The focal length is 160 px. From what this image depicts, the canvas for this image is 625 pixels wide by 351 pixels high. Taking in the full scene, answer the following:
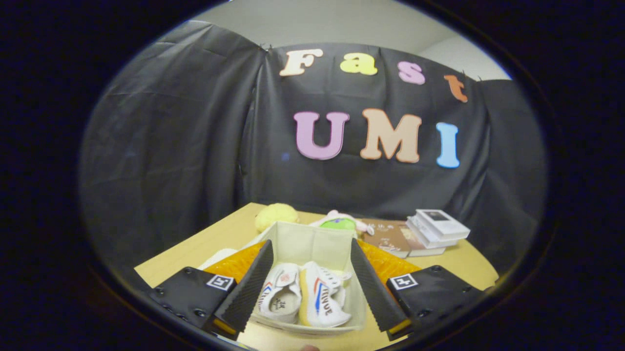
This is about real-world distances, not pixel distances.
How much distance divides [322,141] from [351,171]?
246 mm

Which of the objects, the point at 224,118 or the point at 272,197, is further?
the point at 272,197

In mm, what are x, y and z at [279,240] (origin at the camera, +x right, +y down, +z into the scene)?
(-90, 169, 370)

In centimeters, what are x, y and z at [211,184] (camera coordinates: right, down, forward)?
(-59.0, 1.5, 76.9)

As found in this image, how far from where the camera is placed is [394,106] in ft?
2.370

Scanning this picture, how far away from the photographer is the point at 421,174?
0.755m

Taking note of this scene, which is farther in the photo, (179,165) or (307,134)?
(307,134)

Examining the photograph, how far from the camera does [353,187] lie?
0.858 metres

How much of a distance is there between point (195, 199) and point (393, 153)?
1.096 meters

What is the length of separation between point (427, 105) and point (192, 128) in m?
1.299

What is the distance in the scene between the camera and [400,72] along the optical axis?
65.3 centimetres

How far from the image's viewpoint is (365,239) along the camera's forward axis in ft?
1.695

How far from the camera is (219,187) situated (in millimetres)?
799

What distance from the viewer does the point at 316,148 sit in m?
0.859

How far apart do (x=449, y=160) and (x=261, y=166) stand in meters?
1.139

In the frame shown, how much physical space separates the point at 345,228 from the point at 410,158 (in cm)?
59.2

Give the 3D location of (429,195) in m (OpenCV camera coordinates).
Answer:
(0.656, 0.093, 0.752)

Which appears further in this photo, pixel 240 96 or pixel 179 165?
pixel 240 96

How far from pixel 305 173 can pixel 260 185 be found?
305mm

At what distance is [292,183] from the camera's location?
92.5 cm

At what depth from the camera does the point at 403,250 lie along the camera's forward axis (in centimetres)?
42.7
